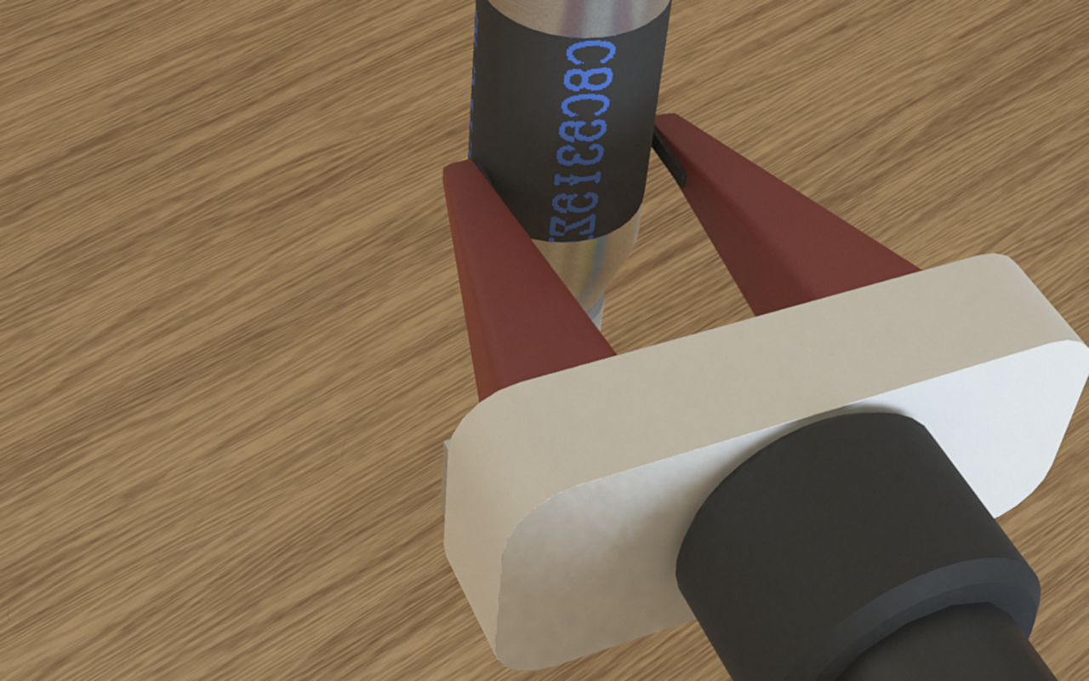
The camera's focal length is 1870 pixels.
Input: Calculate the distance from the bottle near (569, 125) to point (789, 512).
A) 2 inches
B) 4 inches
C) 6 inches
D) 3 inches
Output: B
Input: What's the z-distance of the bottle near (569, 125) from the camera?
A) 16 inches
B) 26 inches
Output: A
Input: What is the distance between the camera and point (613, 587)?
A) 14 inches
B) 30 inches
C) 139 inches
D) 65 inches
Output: A
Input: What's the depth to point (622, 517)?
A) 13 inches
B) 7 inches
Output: A
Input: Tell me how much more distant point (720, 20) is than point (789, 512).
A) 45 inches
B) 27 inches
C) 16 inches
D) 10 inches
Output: B
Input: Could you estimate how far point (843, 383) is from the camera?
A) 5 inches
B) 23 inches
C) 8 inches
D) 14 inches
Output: D
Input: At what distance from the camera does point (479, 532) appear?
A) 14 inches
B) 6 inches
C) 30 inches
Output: A
